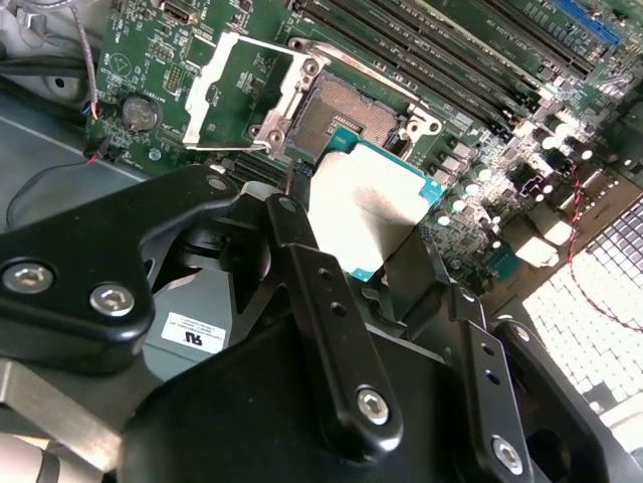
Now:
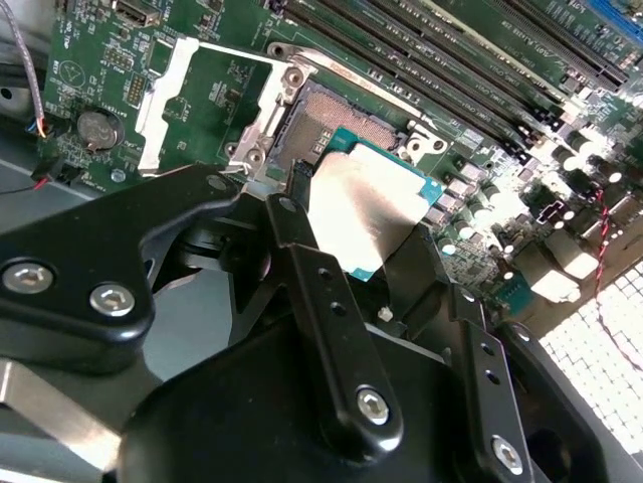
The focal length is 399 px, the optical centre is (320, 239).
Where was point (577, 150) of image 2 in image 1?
[553, 131]
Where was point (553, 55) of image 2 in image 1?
[530, 49]
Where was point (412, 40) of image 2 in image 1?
[411, 36]
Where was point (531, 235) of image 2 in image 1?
[516, 209]
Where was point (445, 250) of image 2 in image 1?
[440, 221]
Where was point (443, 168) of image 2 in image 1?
[438, 148]
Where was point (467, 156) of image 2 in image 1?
[459, 136]
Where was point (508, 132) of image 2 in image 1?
[494, 115]
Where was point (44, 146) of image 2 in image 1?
[91, 128]
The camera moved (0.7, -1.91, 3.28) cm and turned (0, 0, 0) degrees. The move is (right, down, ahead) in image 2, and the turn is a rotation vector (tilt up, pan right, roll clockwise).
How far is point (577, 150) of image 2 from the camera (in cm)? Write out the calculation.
Match in image 1: (553, 131)
Lens distortion: small
Without the rotation = (553, 131) rotated by (0, 0, 0) degrees = (553, 131)
Disparity in x = 553 - 577 = -24 px
Pixels from centre = 553 - 320 = 233 px
Depth = (focal length * move right - pixels from centre * move ahead) / disparity = (399 * 0.7 - 233 * 3.28) / (-24) = (279.3 - 764.24) / (-24) = -484.94 / (-24) = 20.2 cm
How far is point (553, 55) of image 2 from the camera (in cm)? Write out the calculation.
Match in image 1: (530, 49)
Lens distortion: small
Without the rotation = (530, 49) rotated by (0, 0, 0) degrees = (530, 49)
Disparity in x = 530 - 553 = -23 px
Pixels from centre = 530 - 320 = 210 px
Depth = (focal length * move right - pixels from centre * move ahead) / disparity = (399 * 0.7 - 210 * 3.28) / (-23) = (279.3 - 688.8) / (-23) = -409.5 / (-23) = 17.8 cm
